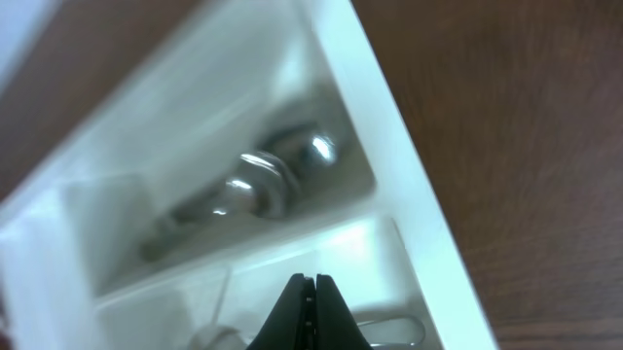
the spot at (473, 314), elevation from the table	50 mm.
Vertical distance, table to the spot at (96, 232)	27 mm.
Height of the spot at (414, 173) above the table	50 mm.
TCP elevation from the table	86 mm.
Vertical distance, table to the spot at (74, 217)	38 mm.
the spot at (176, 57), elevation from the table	50 mm.
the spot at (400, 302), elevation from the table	0 mm.
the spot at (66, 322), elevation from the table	28 mm.
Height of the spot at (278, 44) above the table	18 mm.
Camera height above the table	167 mm.
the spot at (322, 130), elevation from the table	0 mm.
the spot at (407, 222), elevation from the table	50 mm.
